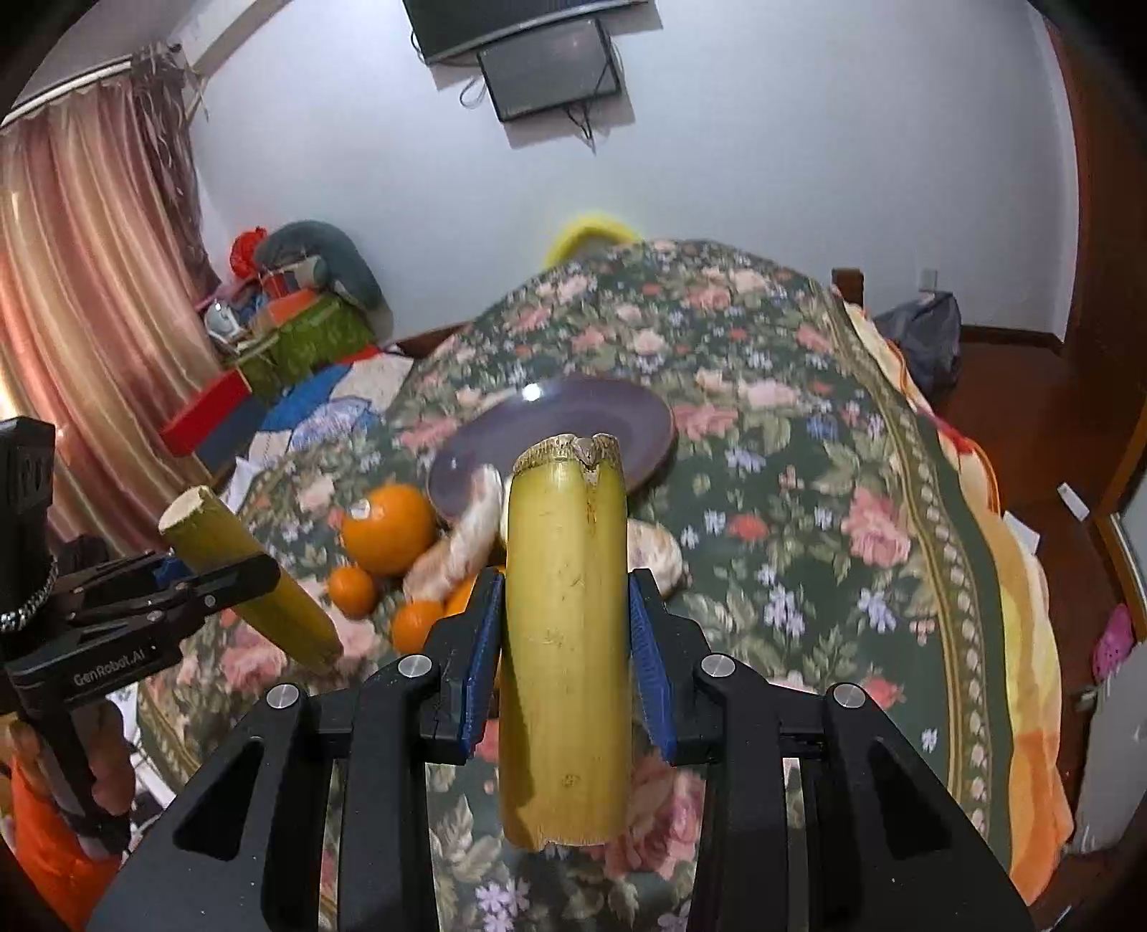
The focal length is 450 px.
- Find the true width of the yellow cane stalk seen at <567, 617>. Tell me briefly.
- Edge to edge, the yellow cane stalk seen at <567, 617> spans 1.2in.
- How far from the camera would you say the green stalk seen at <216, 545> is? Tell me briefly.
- The green stalk seen at <216, 545> has a depth from the camera of 5.8in.
